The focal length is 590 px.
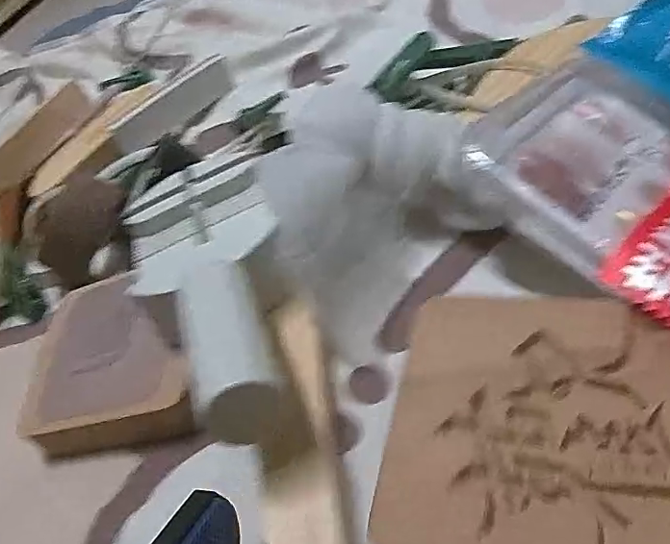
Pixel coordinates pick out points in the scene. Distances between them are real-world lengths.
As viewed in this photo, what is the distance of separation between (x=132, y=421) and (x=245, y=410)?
5.9 cm

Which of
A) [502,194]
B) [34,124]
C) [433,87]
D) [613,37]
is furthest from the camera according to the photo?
[34,124]

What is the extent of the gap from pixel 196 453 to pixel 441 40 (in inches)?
7.87

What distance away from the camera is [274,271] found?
158mm

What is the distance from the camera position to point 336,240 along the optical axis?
161 millimetres

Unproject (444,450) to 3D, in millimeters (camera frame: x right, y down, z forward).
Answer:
(20, 34, 110)

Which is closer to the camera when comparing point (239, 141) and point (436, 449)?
point (436, 449)

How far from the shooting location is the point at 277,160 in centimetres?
17.5

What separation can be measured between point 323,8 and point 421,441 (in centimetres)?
26.7

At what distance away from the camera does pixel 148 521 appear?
145 mm

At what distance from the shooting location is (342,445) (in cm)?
13.9

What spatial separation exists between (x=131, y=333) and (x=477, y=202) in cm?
11.2

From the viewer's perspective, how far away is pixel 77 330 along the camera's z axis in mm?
194

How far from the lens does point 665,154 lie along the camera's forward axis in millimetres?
139

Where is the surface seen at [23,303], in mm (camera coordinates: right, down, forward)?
(-141, 10, 240)

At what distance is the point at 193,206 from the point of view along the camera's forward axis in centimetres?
18.5

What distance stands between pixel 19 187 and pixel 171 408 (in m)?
0.204

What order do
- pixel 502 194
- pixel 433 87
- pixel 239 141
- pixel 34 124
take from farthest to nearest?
pixel 34 124 > pixel 239 141 > pixel 433 87 > pixel 502 194

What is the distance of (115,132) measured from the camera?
0.265 metres

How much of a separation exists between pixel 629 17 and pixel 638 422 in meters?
0.147

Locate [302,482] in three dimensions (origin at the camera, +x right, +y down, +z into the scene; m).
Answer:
(-0.009, 0.046, 0.127)

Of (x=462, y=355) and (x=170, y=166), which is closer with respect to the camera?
(x=462, y=355)
